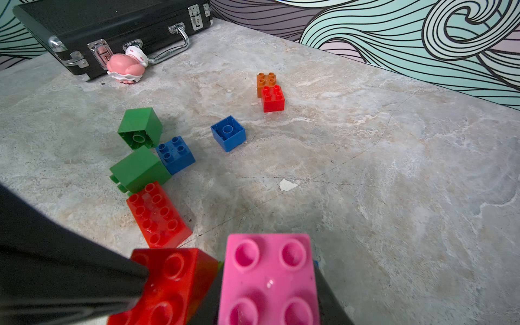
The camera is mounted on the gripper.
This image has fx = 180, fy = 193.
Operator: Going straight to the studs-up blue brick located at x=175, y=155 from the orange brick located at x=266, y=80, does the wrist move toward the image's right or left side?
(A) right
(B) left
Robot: B
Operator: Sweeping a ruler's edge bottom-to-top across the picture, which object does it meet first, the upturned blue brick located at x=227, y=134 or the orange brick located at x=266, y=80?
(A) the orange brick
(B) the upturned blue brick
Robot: B
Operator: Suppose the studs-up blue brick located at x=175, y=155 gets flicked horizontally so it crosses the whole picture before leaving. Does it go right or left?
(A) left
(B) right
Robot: B
